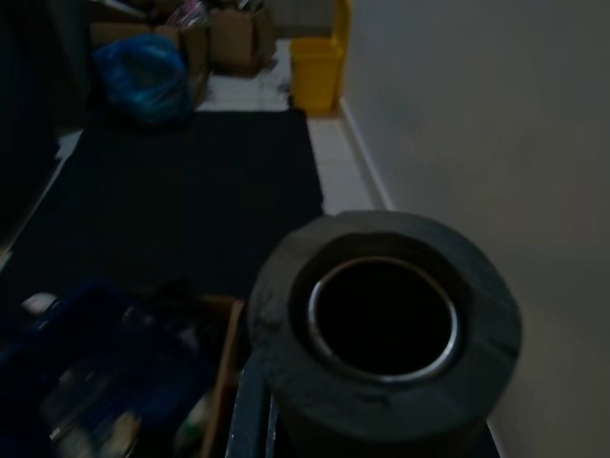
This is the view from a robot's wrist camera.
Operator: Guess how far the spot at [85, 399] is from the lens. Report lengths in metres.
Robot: 0.646 metres
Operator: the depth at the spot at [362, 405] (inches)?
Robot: 2.9 inches
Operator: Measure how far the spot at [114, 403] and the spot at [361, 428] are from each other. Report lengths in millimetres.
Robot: 706 millimetres
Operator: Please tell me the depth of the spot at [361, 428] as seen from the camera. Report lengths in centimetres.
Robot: 7.2 centimetres
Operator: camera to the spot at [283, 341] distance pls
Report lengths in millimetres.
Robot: 78 millimetres
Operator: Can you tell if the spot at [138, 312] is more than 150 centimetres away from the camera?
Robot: no
